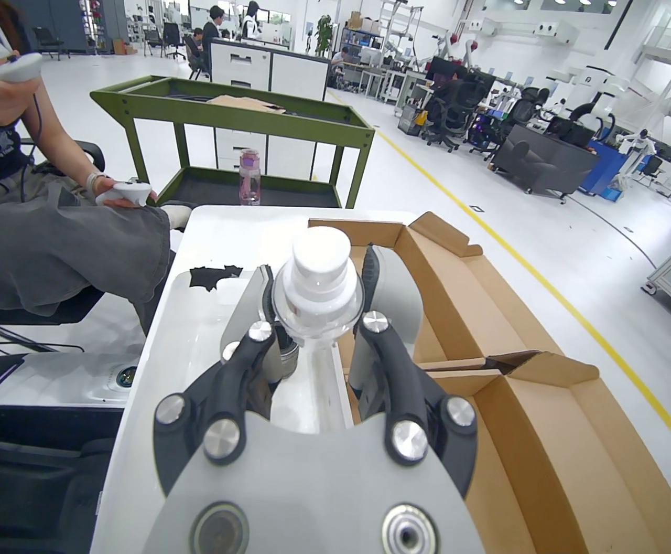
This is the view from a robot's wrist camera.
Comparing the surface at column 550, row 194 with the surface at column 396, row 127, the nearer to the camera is the surface at column 550, row 194.
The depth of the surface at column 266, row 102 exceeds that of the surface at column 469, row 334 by 57 centimetres.
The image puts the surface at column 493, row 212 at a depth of 240 centimetres.
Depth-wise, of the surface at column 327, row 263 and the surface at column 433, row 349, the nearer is the surface at column 327, row 263.
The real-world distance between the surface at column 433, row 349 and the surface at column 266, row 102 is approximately 100 centimetres.
